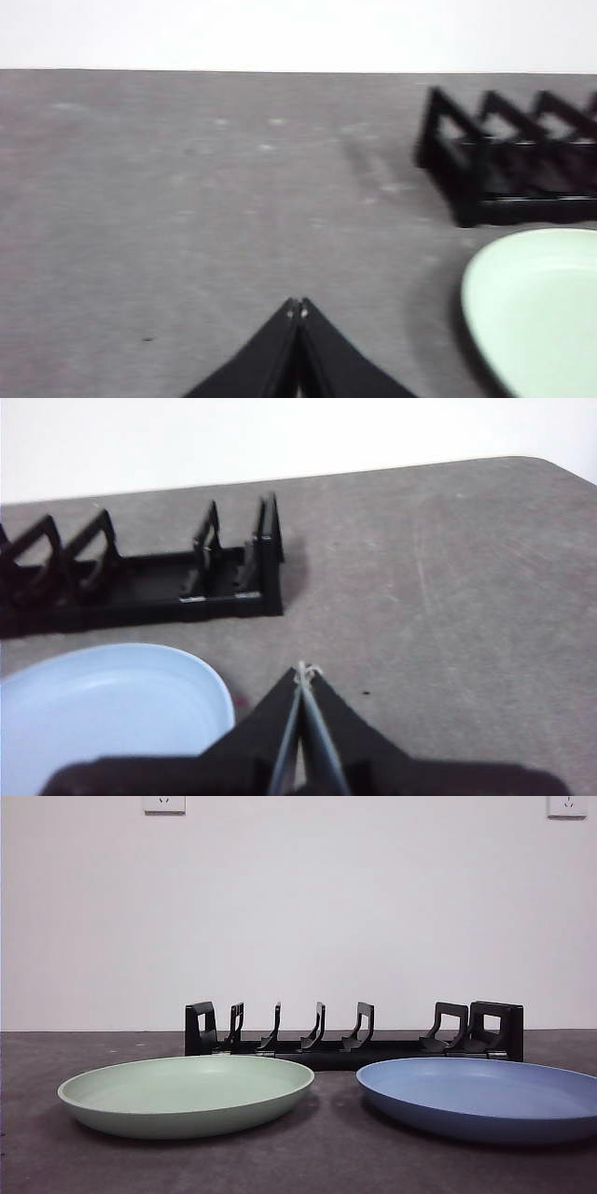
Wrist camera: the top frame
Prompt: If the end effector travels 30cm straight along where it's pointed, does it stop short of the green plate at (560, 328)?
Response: no

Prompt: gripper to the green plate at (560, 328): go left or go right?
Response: right

